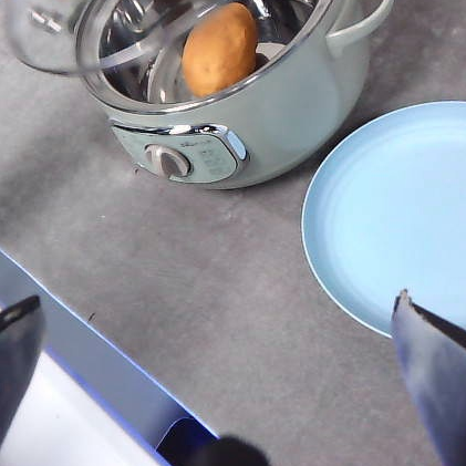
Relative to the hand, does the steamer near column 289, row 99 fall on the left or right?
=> right
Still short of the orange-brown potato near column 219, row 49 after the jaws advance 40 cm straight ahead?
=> no
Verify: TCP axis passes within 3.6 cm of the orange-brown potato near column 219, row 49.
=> no
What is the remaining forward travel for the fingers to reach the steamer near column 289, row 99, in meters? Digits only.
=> 0.262
